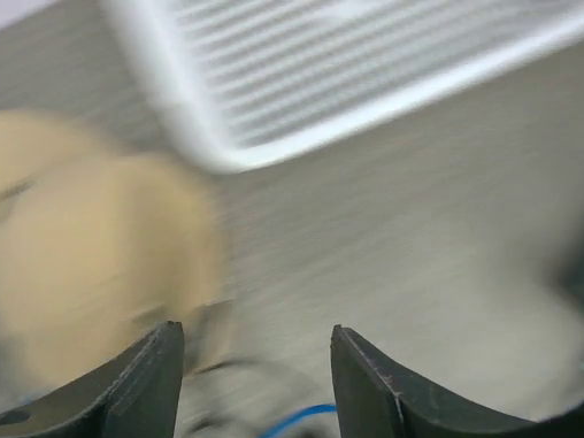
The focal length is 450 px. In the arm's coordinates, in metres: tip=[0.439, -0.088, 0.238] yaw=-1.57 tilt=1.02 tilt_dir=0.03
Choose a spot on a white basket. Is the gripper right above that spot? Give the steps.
White basket: at (256, 83)
Where the gripper would land: (269, 338)
Gap right in the image ≈ -0.010 m
Gap up in the image ≈ 0.220 m
Image right, in the arm's axes = (cos(yaw), sin(yaw)) = (cos(-1.57), sin(-1.57)) = (0.001, -1.000)
Image up, in the arm's axes = (-sin(yaw), cos(yaw)) = (1.000, 0.001)
Move = gap right × image right + gap up × image up = -0.010 × (0.001, -1.000) + 0.220 × (1.000, 0.001) = (0.220, 0.010) m
Target = tip + move = (0.439, -0.088) + (0.220, 0.010) = (0.659, -0.078) m
Length of the move = √(0.220² + 0.010²) = 0.220 m
Lined up (within 0.02 m)? 0.220 ≥ 0.02, so no
